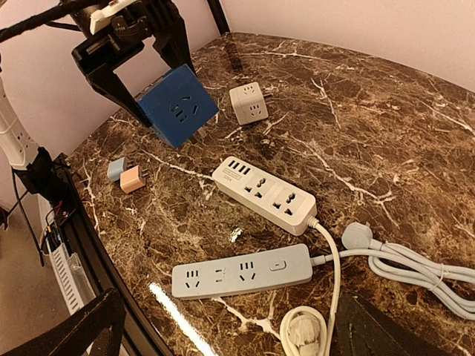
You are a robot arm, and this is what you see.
Query: How far should the jaws open to grab the white socket block @ (248, 101) in centimeters? Reply in plain English.
Result: About 5.6cm, judging by the image.
Query: I'm wondering how far the adapter @ (286, 266) is from the blue cube socket @ (177, 107). Answer in centimeters. Reply in plain English.
Result: My estimate is 20.6cm.
